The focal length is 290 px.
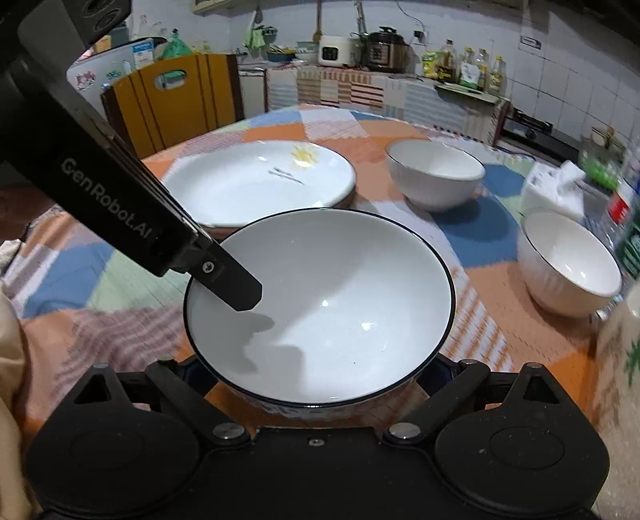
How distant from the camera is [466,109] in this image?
1031 mm

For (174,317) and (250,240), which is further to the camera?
(174,317)

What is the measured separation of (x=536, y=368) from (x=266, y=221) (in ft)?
0.470

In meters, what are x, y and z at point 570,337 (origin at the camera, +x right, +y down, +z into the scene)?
(0.236, 0.053, 0.198)

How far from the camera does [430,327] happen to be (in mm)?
121

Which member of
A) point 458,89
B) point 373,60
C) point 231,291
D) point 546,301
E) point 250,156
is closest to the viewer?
point 231,291

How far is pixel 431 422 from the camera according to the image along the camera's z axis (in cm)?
6.0

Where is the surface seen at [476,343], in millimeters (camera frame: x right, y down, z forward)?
(127, 50, 208)

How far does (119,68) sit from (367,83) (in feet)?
3.922

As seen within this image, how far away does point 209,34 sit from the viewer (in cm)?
181.7

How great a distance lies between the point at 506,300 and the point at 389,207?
0.172 metres

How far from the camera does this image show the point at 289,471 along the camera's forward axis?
4.8cm

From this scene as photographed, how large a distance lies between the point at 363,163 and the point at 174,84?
0.599 meters

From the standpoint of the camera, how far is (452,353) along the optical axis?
0.663 ft

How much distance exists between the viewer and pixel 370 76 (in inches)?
47.18

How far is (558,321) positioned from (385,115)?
1.372 meters

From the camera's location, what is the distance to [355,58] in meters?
1.393

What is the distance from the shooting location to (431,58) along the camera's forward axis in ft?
4.087

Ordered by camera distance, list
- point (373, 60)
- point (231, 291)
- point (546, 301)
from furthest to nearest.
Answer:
1. point (373, 60)
2. point (546, 301)
3. point (231, 291)

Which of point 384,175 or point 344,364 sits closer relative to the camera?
point 344,364

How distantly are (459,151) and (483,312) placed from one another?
0.741ft

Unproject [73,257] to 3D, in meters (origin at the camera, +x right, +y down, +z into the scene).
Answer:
(-0.308, -0.027, 0.290)

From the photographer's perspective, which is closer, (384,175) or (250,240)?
(250,240)
